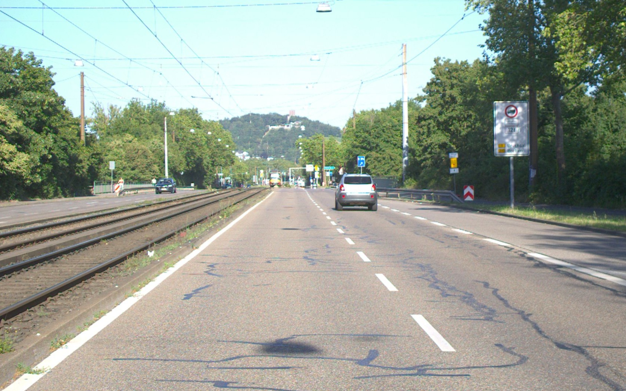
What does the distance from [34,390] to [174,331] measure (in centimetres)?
360

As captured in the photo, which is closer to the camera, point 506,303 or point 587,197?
point 506,303

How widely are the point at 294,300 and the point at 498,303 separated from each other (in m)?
2.55

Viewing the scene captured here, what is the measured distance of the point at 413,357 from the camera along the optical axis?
35.9 feet

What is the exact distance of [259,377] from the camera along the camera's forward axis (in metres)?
9.85

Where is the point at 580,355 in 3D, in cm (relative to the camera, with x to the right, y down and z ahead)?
(232, 138, 1109)

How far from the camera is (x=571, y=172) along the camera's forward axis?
212 feet

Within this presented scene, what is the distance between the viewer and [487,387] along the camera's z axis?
9.35m

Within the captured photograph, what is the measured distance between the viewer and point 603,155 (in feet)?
204

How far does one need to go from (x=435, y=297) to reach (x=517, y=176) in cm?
5908

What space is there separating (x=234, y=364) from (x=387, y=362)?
4.18 feet

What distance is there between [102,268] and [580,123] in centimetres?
4560

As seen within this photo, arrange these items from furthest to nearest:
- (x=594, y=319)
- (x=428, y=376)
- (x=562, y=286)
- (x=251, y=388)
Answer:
(x=562, y=286)
(x=594, y=319)
(x=428, y=376)
(x=251, y=388)

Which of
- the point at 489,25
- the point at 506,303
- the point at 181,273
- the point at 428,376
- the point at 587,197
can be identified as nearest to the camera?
the point at 428,376

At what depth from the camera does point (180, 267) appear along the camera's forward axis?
2104 cm

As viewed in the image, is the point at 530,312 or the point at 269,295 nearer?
the point at 530,312

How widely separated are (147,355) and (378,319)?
11.9 feet

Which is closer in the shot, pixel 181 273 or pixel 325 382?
pixel 325 382

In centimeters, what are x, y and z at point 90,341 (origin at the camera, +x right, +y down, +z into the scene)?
(-207, 135, 1184)

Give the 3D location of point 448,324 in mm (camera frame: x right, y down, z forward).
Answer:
(1428, 1355, 13478)

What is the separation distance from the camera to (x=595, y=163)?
62089mm

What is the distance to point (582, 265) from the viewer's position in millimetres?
23169

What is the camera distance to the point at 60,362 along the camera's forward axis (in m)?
10.6
